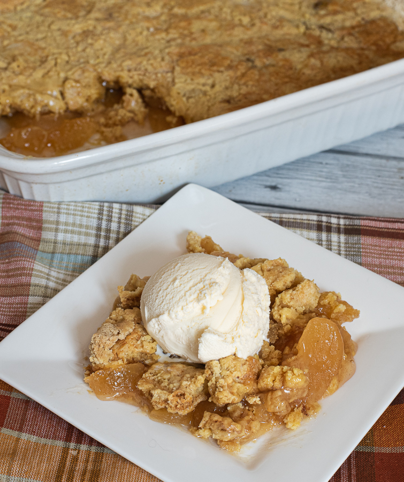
(1) What's the length of the vector from the dessert on white plate at pixel (223, 345) to the scoop of vanilla ice cream at pixel (206, 308)? Reply in plain English.
Solution: Straight-line distance, the dessert on white plate at pixel (223, 345) to the scoop of vanilla ice cream at pixel (206, 308): 1.8 centimeters.
(2) Estimate depth: the crumbled topping piece at pixel (174, 386). Reply in plain English.
Solution: The camera sees the crumbled topping piece at pixel (174, 386) at a depth of 34.0 centimeters.
(3) If I'm looking through this camera, how far away is the dessert on white plate? Reply in plain English.
Solution: The camera is separated from the dessert on white plate by 34.4 centimeters.
(4) Give me the depth of the point at (202, 81). Reply in plain English.
Solution: The picture puts the point at (202, 81) at a depth of 46.5 centimeters.
(5) What's the distance to the point at (237, 331) from the camera position? Reply in plain English.
Solution: Seen from the camera, the point at (237, 331) lies at a depth of 34.9 centimeters.
(6) i need the depth for the scoop of vanilla ice cream
Reply in plain English.
Solution: Seen from the camera, the scoop of vanilla ice cream lies at a depth of 34.6 centimeters.
(7) distance from camera to the point at (199, 78)? Reply in plain English.
Solution: Seen from the camera, the point at (199, 78) lies at a depth of 46.6 centimeters.
